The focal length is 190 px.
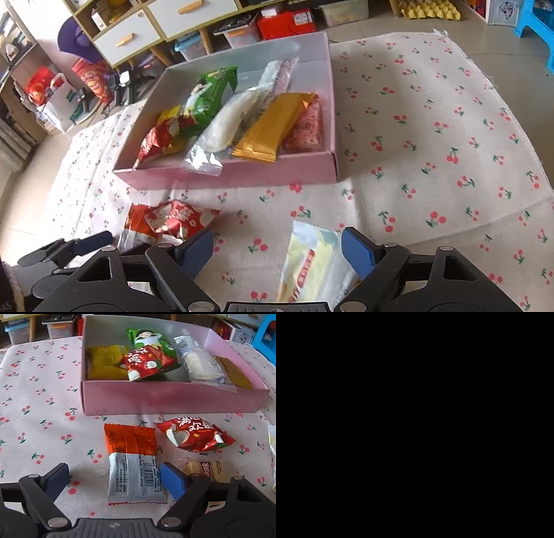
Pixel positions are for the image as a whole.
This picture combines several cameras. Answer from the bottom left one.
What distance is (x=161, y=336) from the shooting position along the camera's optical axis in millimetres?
250

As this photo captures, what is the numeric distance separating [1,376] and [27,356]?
0.06 metres

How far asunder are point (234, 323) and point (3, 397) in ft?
4.81

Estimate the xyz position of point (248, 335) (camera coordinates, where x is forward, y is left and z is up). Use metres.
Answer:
(1.152, -0.852, 0.660)

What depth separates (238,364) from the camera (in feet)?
0.91

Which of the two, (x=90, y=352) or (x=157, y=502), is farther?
(x=90, y=352)

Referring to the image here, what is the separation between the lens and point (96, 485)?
0.15 meters

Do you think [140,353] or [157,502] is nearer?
[157,502]

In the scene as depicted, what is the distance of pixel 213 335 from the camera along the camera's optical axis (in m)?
0.33

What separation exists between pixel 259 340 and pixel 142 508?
1.42 meters

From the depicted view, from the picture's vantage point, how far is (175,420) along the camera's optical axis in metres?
0.18

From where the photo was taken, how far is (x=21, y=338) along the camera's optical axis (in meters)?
0.86

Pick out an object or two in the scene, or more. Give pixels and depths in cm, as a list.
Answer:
- orange-and-silver packet [134,465]: 15.2 cm
- red packet [193,435]: 16.7 cm
- pink box [167,401]: 20.0 cm

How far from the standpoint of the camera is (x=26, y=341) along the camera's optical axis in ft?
2.95

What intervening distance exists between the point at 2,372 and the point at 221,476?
306mm

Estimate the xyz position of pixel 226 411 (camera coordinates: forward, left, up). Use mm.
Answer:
(234, -118, 19)

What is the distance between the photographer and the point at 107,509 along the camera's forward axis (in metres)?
0.14

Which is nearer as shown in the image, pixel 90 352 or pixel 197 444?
pixel 197 444
